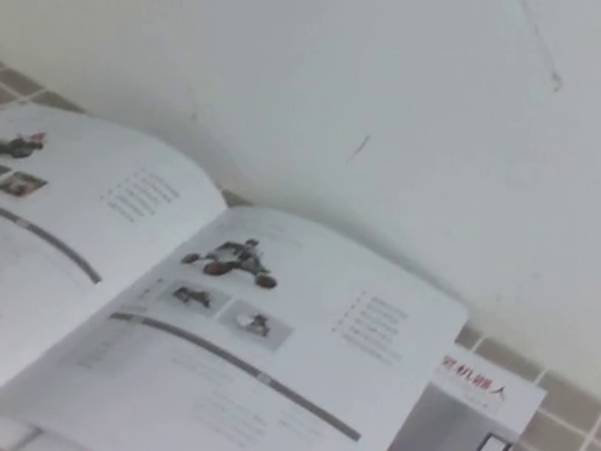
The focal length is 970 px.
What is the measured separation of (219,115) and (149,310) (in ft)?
0.661

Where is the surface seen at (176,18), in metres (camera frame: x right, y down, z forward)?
(-0.092, -0.154, 0.734)

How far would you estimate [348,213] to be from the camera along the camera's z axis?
2.390 feet

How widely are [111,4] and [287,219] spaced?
21.8cm

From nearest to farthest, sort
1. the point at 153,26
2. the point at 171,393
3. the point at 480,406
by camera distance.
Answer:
1. the point at 171,393
2. the point at 480,406
3. the point at 153,26

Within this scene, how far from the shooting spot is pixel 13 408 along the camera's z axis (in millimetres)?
529

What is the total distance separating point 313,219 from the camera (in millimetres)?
752

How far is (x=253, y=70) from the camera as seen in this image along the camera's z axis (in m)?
0.716

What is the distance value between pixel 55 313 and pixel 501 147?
11.78 inches

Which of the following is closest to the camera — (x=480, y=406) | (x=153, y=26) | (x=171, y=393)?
(x=171, y=393)

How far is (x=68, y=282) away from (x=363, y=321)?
19.5 cm

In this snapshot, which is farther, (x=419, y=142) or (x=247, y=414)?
(x=419, y=142)

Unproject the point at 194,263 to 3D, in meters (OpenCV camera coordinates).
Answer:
(-0.073, 0.026, 0.670)

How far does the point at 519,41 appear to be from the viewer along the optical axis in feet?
1.932

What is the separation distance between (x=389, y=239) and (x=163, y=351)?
213mm

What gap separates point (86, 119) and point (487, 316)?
0.343 m

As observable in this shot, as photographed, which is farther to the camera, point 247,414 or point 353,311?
point 353,311

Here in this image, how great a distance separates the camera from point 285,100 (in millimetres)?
713

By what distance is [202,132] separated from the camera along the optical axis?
77.5cm

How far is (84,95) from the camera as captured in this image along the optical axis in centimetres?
82.8

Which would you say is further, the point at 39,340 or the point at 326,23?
the point at 326,23

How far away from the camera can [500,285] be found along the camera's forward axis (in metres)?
0.683

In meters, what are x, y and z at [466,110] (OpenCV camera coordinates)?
(0.107, -0.074, 0.631)
